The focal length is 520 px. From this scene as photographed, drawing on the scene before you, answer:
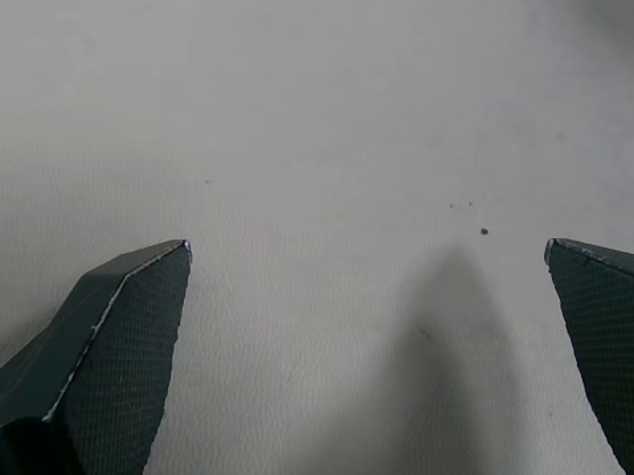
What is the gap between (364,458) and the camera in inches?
3.72

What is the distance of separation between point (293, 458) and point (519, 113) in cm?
12.0

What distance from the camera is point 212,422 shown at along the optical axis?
9.2 centimetres

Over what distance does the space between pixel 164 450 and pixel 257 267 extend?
0.039m

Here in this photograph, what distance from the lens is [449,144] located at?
0.144m

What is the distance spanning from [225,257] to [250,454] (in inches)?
1.54

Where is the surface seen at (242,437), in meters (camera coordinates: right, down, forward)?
(-0.013, 0.035, 0.092)

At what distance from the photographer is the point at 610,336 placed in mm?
80

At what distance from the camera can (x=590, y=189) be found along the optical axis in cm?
14.3

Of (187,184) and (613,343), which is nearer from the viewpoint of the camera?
(613,343)

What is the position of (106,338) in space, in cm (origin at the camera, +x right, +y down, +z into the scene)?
(-2.7, 1.3, 6.7)

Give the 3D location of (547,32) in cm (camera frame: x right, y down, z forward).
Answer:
(8.5, -7.6, 18.8)

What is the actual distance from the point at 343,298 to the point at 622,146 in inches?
4.25

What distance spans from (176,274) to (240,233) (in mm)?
25

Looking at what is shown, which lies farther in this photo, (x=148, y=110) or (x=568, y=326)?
(x=148, y=110)

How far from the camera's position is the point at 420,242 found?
0.122 m

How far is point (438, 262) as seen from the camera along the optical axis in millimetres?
120

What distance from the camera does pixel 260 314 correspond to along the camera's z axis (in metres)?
0.105

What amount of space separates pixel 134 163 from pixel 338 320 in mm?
58

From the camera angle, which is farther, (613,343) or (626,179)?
(626,179)

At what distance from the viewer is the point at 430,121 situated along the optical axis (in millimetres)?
147
